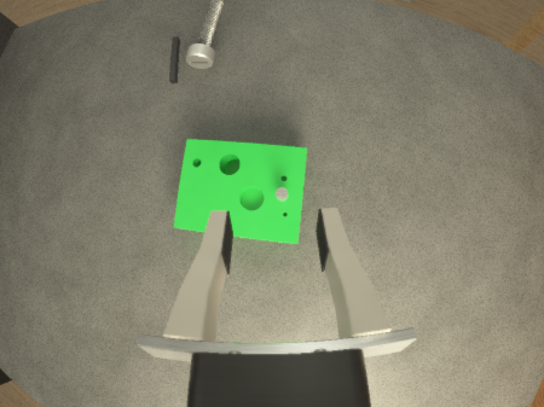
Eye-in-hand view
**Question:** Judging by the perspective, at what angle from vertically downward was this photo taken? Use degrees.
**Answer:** 7

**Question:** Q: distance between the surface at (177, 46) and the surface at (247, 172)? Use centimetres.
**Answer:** 23.1

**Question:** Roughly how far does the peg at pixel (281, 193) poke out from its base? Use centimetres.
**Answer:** 1.9

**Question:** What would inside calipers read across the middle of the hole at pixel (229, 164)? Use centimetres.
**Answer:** 2.3

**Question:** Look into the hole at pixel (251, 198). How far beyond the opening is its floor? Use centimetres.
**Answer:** 0.8

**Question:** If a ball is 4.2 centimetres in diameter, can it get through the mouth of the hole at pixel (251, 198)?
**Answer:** no

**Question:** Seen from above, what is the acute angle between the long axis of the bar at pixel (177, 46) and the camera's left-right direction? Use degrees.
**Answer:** 84

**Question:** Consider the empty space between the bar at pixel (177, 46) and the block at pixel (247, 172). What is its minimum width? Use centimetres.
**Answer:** 10.7

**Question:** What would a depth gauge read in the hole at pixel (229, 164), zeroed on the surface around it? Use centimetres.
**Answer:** 2.4

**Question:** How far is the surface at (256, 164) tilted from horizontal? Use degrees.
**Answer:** 0

